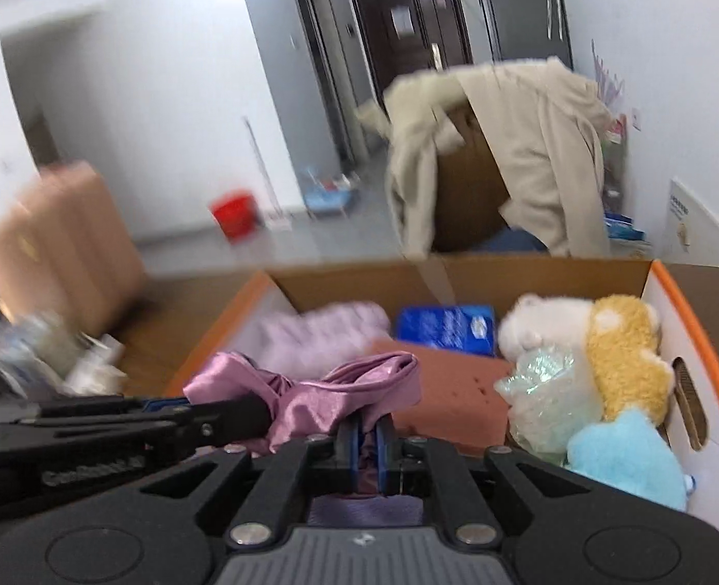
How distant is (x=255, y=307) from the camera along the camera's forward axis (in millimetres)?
307

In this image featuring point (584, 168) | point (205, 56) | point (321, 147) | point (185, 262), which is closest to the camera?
point (584, 168)

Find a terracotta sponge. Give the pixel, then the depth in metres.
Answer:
(446, 396), 0.217 metres

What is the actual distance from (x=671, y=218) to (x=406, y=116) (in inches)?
35.70

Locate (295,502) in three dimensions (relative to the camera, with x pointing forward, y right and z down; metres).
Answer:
(0.069, -0.013, 0.042)

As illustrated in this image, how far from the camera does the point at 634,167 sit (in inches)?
48.95

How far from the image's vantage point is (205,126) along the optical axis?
254.1 cm

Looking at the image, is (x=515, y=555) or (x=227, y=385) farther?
(x=227, y=385)

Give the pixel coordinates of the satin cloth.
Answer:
(312,396)

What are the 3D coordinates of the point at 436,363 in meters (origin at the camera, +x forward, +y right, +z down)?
(0.239, 0.049, 0.045)

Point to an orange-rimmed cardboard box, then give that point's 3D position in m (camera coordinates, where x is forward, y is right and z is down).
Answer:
[692, 322], at (0.169, 0.204, 0.012)

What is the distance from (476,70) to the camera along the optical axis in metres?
0.749

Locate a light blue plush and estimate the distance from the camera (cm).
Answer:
[626, 455], 14.2 cm

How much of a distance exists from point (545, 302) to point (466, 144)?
0.666 meters

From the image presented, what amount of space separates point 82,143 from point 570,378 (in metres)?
4.274

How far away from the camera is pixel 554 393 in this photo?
175mm

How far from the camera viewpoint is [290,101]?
2.556 metres

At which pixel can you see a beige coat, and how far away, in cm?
(520, 155), 75.5 cm

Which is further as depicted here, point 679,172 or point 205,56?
point 205,56

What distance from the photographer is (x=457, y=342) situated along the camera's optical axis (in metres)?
0.269

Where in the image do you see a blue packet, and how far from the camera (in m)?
(446, 330), 0.281 m

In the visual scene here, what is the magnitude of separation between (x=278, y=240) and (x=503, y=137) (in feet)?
6.590

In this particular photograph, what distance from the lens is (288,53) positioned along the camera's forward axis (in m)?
2.482
